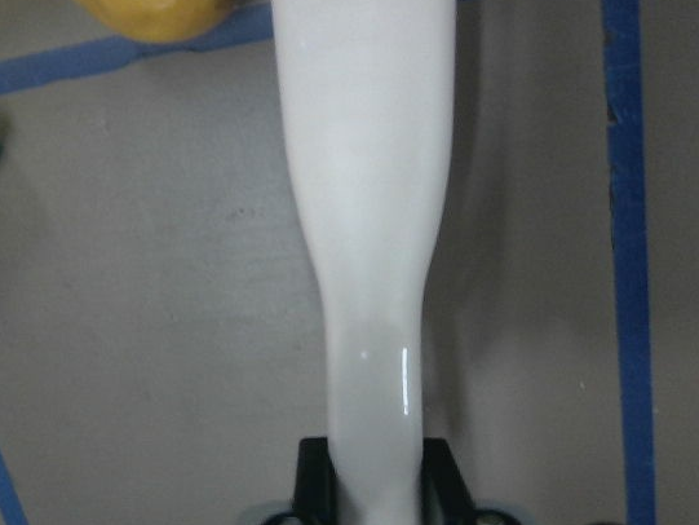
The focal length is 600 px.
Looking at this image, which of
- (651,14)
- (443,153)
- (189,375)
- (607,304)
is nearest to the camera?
(443,153)

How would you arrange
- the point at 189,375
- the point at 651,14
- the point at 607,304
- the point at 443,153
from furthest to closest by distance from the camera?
the point at 189,375 > the point at 607,304 > the point at 651,14 > the point at 443,153

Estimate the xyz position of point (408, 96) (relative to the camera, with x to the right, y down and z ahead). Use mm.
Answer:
(13, -37, 132)

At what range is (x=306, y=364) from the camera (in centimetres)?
20.3

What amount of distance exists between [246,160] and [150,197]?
0.034 metres

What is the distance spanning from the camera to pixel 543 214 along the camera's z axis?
18.1 centimetres

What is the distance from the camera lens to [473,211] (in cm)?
18.2

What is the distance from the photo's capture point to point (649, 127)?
0.562 ft

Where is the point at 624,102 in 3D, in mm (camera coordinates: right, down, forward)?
(77, -45, 169)

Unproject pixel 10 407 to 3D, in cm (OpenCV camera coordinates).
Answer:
(-12.6, 5.4, 21.9)

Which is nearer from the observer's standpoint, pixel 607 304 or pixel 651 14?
pixel 651 14

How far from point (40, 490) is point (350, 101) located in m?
0.198

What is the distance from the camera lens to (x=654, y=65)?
6.53 inches

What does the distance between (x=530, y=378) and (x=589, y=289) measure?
3.5 cm

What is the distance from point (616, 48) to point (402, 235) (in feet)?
0.282

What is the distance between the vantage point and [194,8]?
0.151 meters

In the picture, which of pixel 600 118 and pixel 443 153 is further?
pixel 600 118

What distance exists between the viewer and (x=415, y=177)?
5.32 inches

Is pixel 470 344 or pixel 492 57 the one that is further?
pixel 470 344

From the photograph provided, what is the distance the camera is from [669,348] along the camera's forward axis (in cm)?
19.1

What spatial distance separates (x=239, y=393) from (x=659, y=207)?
5.80 inches

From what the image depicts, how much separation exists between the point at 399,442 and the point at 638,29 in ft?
0.418

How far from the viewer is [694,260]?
182 mm
